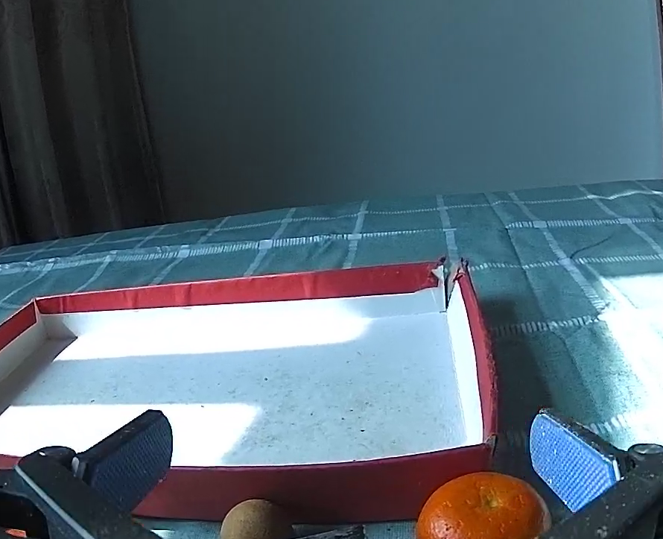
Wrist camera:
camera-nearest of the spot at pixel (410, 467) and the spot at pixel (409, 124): the spot at pixel (410, 467)
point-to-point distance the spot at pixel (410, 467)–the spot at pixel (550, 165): 101 centimetres
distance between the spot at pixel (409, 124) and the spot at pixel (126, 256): 74 centimetres
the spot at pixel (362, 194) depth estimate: 125 centimetres
